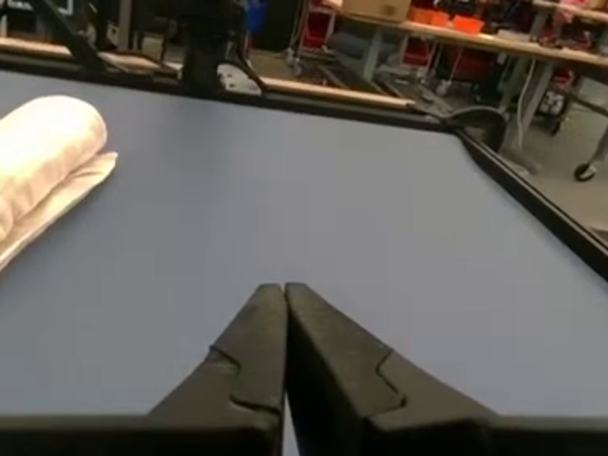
- Please identify which of the surface at (458, 20) and the surface at (380, 244) is nearest the camera.
- the surface at (380, 244)
- Work out how far the surface at (55, 302) is from the camera's viewpoint. Roughly is fine.
- 30 cm
- What distance is the surface at (326, 46) from the camera at? Roughly is fine.
- 311 cm
